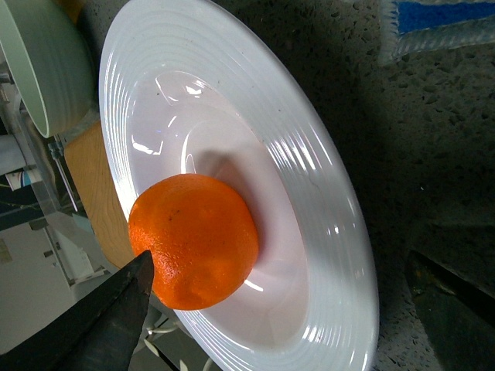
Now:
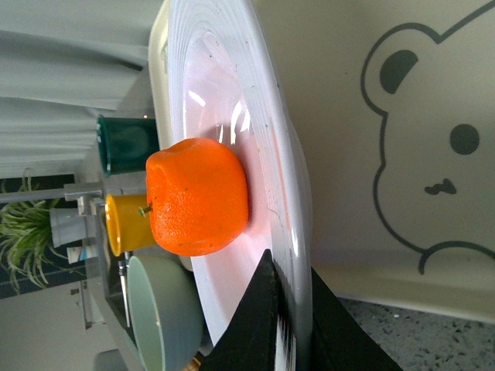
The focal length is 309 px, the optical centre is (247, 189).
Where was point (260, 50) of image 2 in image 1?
moved
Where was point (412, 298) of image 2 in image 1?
out of view
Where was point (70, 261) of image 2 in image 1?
[13, 188]
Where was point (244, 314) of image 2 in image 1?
on the gripper
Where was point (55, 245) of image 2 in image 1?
out of view
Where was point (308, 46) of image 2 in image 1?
out of view
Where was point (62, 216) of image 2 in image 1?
out of view
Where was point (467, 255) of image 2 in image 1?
out of view
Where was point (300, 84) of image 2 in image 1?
out of view
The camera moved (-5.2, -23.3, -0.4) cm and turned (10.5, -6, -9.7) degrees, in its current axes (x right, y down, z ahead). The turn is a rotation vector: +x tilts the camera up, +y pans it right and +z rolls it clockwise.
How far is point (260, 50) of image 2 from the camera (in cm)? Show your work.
In image 1: it moved, so can't triangulate
Depth ~ 6.6 cm
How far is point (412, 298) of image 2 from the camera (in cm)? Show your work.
In image 1: out of view, so can't triangulate
Depth ~ 12.5 cm
